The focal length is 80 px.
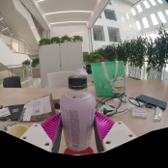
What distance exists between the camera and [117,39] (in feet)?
19.08

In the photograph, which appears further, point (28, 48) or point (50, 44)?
point (28, 48)

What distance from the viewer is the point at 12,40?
300.4 cm

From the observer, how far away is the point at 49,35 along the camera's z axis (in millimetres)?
6521

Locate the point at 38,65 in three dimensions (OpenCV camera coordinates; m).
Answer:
(-1.727, -0.697, 2.799)

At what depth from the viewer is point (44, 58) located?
2680 millimetres

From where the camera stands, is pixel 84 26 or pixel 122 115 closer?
pixel 122 115

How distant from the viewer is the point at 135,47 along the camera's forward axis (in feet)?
8.01

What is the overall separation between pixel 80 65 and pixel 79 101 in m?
2.92

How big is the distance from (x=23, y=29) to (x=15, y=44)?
1443 mm

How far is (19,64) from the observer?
380.8cm

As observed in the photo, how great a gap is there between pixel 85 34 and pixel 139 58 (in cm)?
595.1

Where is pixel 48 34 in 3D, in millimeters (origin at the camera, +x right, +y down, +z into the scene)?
(-3288, -4700, 6479)

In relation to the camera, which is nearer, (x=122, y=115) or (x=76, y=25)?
(x=122, y=115)

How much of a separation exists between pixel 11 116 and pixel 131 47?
3.61 metres

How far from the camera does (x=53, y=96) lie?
2.181ft

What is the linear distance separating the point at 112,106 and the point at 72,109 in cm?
41.1

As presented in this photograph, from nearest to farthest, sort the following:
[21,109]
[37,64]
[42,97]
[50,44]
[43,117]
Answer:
[43,117] → [21,109] → [42,97] → [50,44] → [37,64]

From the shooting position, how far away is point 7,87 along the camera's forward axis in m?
1.12

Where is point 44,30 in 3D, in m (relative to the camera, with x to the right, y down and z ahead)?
(-3.798, -5.275, 6.428)

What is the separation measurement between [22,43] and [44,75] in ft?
13.43

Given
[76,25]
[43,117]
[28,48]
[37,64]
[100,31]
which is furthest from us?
[76,25]

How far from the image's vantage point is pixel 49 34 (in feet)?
21.34
